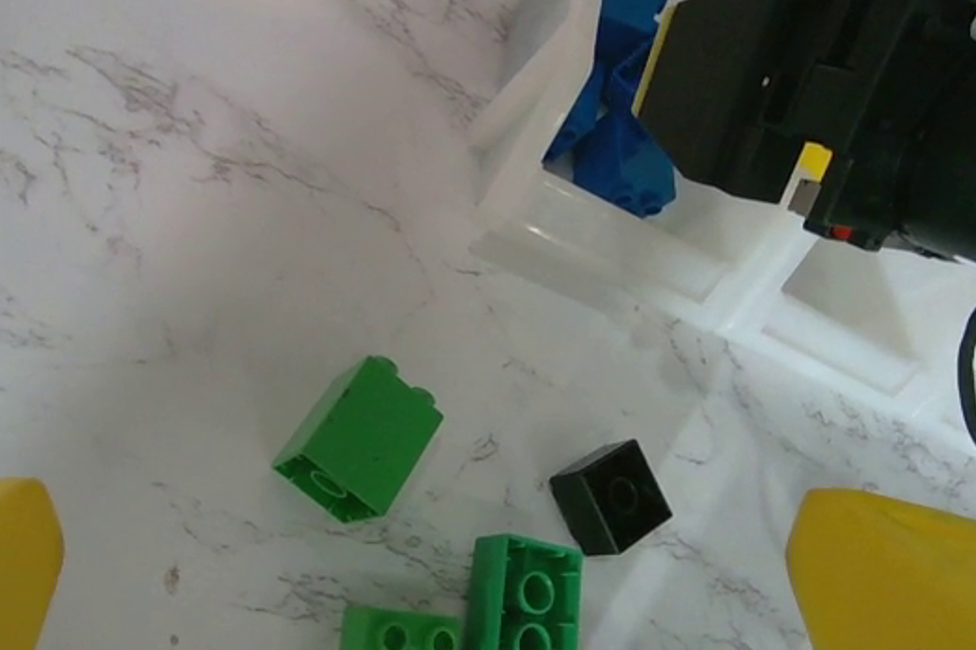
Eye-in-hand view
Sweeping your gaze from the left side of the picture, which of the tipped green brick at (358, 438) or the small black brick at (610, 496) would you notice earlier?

the tipped green brick

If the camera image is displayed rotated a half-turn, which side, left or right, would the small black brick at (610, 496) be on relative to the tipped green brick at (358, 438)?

left

